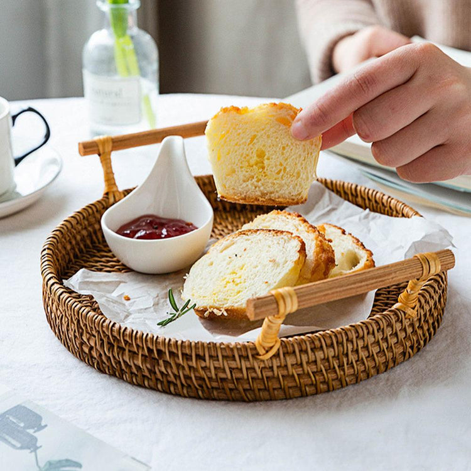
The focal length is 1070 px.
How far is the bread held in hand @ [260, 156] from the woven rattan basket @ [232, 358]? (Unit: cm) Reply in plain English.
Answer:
As the crow flies, the bread held in hand @ [260, 156] to the woven rattan basket @ [232, 358] is 13.3cm.
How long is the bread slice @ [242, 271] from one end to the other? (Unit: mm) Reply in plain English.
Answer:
At its longest, the bread slice @ [242, 271] measures roughly 72mm.
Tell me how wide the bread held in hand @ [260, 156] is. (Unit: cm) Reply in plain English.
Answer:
The physical width of the bread held in hand @ [260, 156] comes out to 6.7cm.
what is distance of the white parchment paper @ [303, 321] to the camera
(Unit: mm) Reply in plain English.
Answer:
The camera is separated from the white parchment paper @ [303, 321] by 580mm.
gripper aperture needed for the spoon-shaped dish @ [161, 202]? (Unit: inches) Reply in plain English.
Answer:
A gripper closing on the spoon-shaped dish @ [161, 202] needs an opening of about 2.4in.
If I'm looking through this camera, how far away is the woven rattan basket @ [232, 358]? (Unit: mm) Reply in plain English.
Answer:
The z-distance from the camera to the woven rattan basket @ [232, 358] is 517mm.
